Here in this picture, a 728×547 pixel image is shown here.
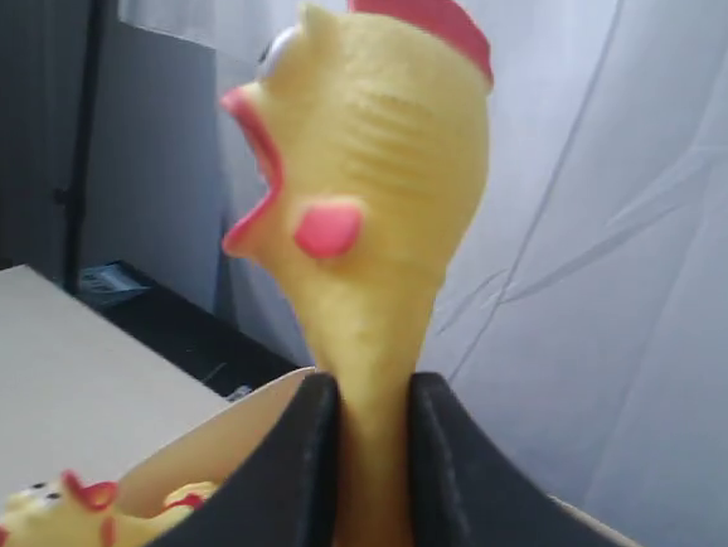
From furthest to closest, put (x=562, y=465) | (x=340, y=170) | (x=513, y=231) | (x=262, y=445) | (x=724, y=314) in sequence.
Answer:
(x=562, y=465) > (x=513, y=231) > (x=724, y=314) > (x=340, y=170) > (x=262, y=445)

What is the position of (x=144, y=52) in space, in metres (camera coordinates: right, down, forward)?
(-0.349, -0.351, 0.987)

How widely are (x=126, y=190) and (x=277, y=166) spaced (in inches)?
43.96

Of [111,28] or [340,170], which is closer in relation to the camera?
[340,170]

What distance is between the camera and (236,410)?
0.508m

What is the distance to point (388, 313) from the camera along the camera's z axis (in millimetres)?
111

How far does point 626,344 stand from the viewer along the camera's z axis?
576mm

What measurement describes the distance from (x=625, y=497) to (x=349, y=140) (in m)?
0.626

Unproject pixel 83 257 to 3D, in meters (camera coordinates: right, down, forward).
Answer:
(-0.566, -0.032, 1.271)

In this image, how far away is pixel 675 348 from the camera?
0.551 meters

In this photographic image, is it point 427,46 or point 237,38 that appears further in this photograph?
point 237,38

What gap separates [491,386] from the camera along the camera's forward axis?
679 millimetres

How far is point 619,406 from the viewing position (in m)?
0.599

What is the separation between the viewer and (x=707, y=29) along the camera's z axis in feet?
1.523

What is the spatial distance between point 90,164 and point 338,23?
1.139 meters

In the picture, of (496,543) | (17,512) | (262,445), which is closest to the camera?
(496,543)

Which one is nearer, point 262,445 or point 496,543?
point 496,543

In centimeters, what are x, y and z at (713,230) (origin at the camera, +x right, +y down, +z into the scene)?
(28.4, -3.5, 50.4)

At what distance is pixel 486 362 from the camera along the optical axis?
67.3 centimetres

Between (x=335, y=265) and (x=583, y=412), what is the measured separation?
22.64 inches

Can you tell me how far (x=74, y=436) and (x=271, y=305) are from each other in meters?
0.431

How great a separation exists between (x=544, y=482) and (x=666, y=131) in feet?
1.258

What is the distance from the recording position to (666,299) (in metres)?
0.542
